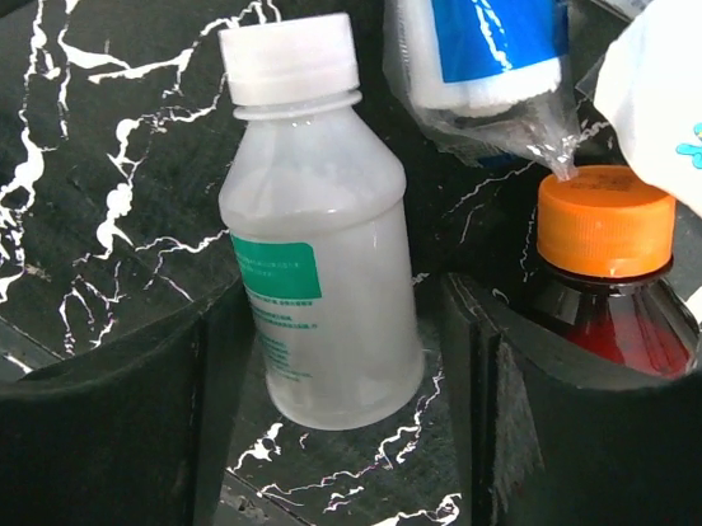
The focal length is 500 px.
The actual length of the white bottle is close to 4 inches.
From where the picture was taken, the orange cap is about 4 inches away.
